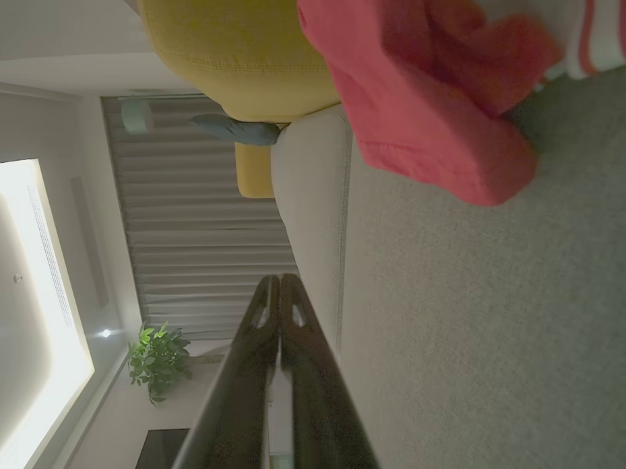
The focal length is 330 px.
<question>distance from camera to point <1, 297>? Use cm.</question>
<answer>234.9 cm</answer>
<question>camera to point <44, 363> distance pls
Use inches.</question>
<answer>111.0 in</answer>
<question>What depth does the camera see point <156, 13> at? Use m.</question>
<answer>0.470 m</answer>
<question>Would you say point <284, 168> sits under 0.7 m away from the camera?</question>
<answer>no</answer>
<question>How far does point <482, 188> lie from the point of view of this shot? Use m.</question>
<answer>0.139 m</answer>
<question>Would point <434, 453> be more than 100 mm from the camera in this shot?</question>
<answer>yes</answer>
